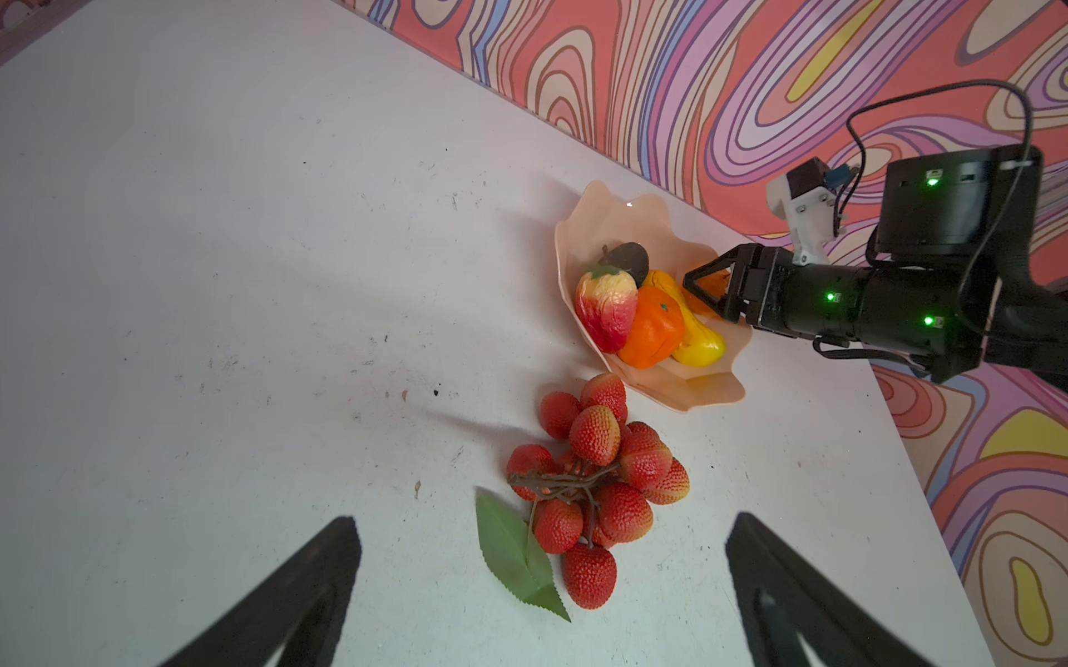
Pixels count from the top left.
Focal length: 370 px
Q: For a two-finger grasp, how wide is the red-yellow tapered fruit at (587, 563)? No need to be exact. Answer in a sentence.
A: It's about 4 centimetres across.
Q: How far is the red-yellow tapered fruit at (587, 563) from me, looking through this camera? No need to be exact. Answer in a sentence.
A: The camera is 26 centimetres from the red-yellow tapered fruit at (587, 563).
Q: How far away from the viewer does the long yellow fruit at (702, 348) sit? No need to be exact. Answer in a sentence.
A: The camera is 38 centimetres from the long yellow fruit at (702, 348).
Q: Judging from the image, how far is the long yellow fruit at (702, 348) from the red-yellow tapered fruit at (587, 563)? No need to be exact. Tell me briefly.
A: Around 23 centimetres, point to point.
